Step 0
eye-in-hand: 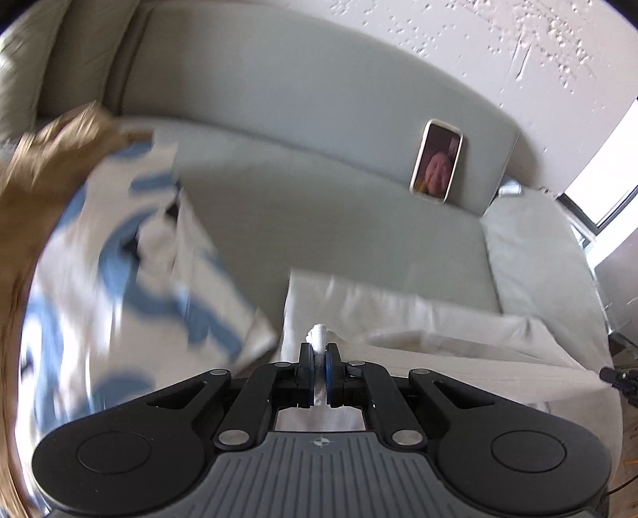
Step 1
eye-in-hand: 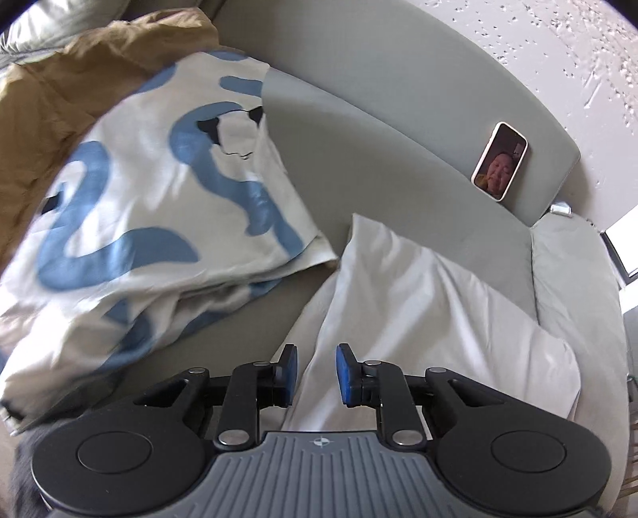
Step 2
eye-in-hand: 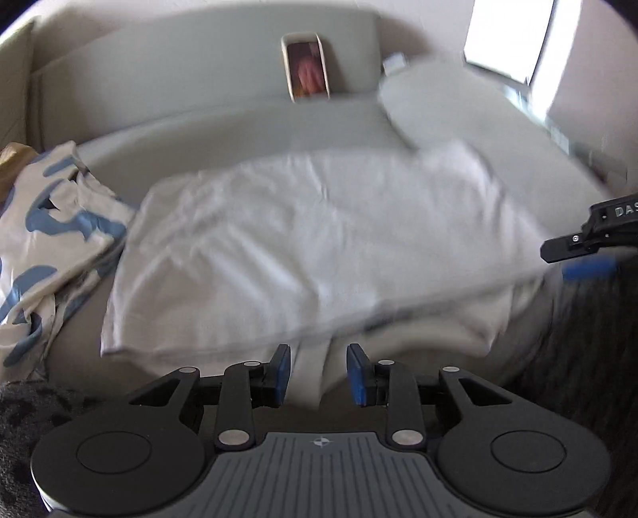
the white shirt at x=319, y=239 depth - 9.9 inches
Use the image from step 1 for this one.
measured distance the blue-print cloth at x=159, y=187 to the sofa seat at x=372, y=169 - 11.4 inches
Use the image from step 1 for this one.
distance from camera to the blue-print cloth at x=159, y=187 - 6.4 inches
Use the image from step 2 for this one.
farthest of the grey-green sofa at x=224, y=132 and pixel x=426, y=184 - the grey-green sofa at x=224, y=132
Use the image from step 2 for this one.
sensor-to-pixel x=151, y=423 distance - 2.3 inches
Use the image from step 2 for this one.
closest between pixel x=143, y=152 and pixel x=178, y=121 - pixel x=143, y=152
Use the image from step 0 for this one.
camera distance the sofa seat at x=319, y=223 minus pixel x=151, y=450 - 13.8 inches
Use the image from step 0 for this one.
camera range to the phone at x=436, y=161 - 20.9 inches
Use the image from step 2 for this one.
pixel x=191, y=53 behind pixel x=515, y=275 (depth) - 8.9 inches
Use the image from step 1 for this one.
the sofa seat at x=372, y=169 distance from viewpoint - 14.8 inches
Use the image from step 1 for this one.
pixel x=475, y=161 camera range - 20.3 inches
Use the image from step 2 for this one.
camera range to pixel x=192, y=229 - 10.1 inches
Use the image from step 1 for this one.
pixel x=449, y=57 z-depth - 16.7 inches
